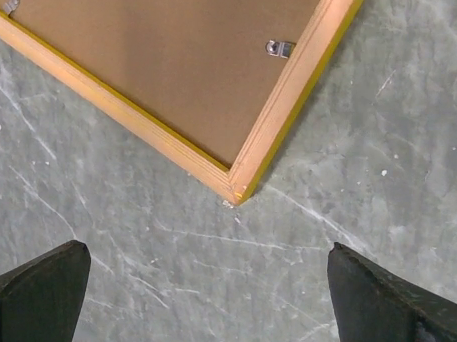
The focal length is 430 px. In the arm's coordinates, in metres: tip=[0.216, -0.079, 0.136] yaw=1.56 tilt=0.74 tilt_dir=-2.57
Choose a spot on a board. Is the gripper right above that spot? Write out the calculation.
Board: at (149, 28)
Going straight down, the gripper lands at: (310, 171)
Offset right in the image ≈ -0.106 m
Offset up in the image ≈ 0.082 m
Image right, in the arm's axes = (cos(yaw), sin(yaw)) = (cos(1.56), sin(1.56)) = (0.011, 1.000)
Image up, in the arm's axes = (-sin(yaw), cos(yaw)) = (-1.000, 0.011)
Move = offset right · image right + offset up · image up = -0.106 · (0.011, 1.000) + 0.082 · (-1.000, 0.011) = (-0.083, -0.105) m
Goal = tip + move = (0.216, -0.079) + (-0.083, -0.105) = (0.133, -0.184) m
Length of the move = √((-0.083)² + (-0.105)²) = 0.134 m
Lined up (within 0.02 m)? 0.134 ≥ 0.02, so no
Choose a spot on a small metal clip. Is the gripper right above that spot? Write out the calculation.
Small metal clip: at (279, 48)
Going straight down, the gripper lands at: (310, 171)
Offset right in the image ≈ -0.019 m
Offset up in the image ≈ 0.070 m
Image right, in the arm's axes = (cos(yaw), sin(yaw)) = (cos(1.56), sin(1.56)) = (0.011, 1.000)
Image up, in the arm's axes = (-sin(yaw), cos(yaw)) = (-1.000, 0.011)
Move = offset right · image right + offset up · image up = -0.019 · (0.011, 1.000) + 0.070 · (-1.000, 0.011) = (-0.070, -0.018) m
Goal = tip + move = (0.216, -0.079) + (-0.070, -0.018) = (0.146, -0.097) m
Length of the move = √((-0.070)² + (-0.018)²) = 0.072 m
Lined up (within 0.02 m)? 0.072 ≥ 0.02, so no
